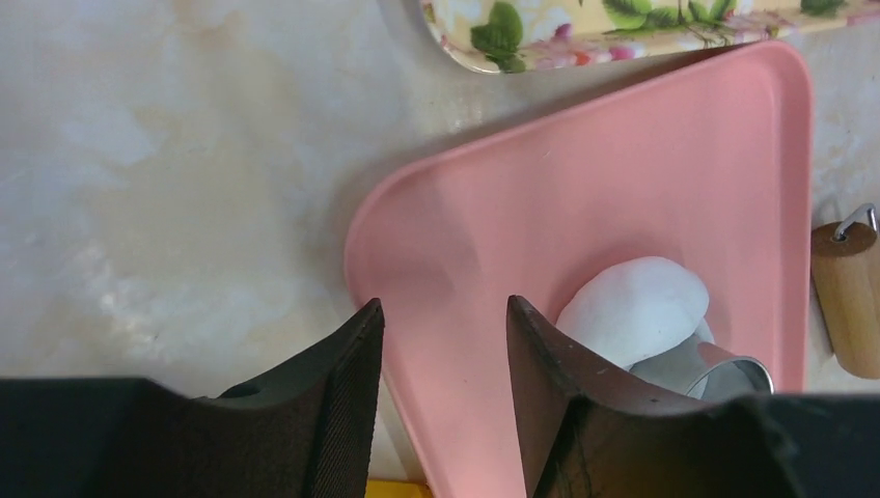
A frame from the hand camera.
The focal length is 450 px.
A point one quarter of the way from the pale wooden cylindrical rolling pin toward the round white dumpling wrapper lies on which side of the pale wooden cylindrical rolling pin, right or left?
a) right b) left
b)

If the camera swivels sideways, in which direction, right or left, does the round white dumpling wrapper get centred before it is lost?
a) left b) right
b)

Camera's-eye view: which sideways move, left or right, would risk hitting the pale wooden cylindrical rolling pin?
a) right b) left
a)

